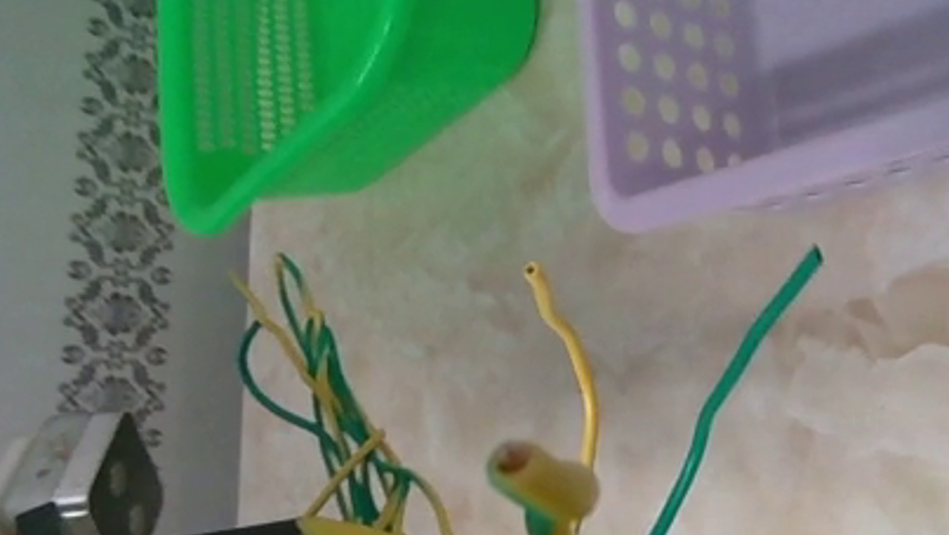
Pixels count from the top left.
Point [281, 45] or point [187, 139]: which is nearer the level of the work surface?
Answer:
point [281, 45]
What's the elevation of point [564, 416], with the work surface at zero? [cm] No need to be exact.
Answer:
0cm
